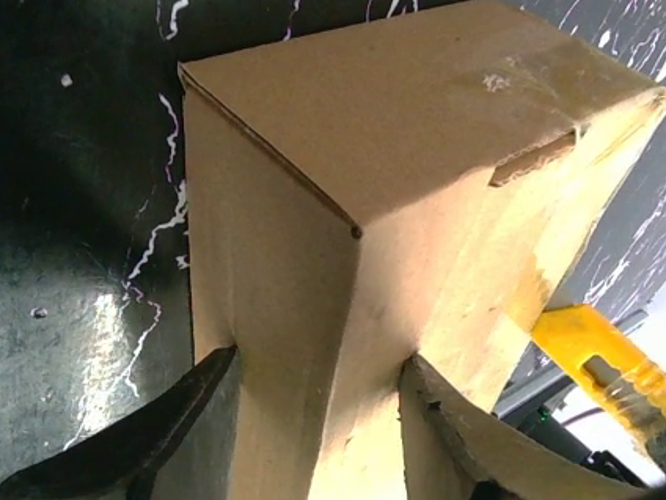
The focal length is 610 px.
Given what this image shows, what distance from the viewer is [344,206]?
88 mm

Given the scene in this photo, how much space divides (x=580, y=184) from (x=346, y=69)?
0.194ft

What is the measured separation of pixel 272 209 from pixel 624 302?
572 millimetres

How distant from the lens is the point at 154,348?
15.4cm

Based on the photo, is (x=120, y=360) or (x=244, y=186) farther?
(x=120, y=360)

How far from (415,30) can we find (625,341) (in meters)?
0.10

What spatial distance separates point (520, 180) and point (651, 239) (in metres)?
0.44

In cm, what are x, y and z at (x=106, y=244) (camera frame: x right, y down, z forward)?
(-4.6, -0.1, 12.4)

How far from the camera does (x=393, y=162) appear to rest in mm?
97

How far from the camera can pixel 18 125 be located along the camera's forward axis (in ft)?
0.32

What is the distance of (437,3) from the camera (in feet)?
0.49

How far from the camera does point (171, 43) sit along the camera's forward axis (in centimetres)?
10.8

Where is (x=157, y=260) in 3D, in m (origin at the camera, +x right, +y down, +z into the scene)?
(-0.039, 0.002, 0.137)

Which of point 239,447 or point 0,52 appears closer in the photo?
point 0,52

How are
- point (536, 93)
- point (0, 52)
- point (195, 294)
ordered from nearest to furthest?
point (0, 52)
point (536, 93)
point (195, 294)

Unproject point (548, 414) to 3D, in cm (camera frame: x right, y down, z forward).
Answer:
(20.3, 15.4, 56.9)

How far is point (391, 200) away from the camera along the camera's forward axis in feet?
0.30

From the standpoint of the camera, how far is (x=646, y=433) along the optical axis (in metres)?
0.17

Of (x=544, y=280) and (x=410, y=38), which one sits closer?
(x=410, y=38)

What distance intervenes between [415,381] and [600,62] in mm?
81

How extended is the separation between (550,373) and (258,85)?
52.2 cm

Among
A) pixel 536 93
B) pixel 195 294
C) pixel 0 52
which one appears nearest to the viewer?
pixel 0 52

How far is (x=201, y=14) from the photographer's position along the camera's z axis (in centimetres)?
10.9
